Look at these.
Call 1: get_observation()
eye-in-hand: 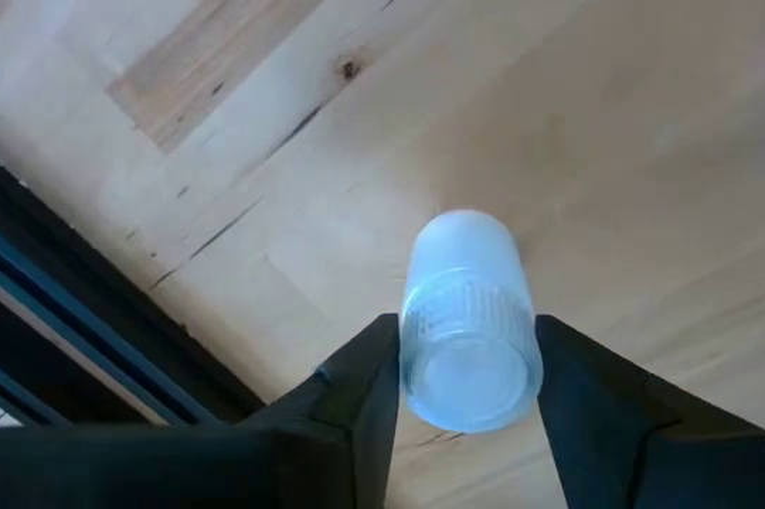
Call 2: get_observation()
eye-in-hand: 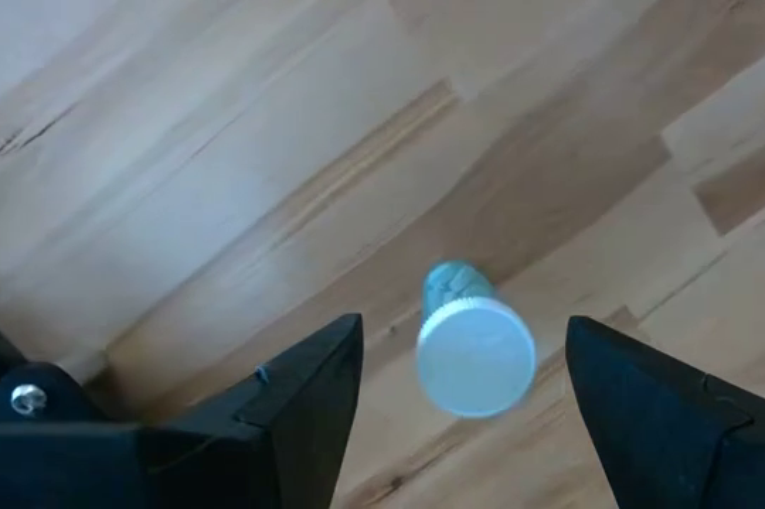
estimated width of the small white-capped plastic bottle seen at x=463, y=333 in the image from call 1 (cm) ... 2.9
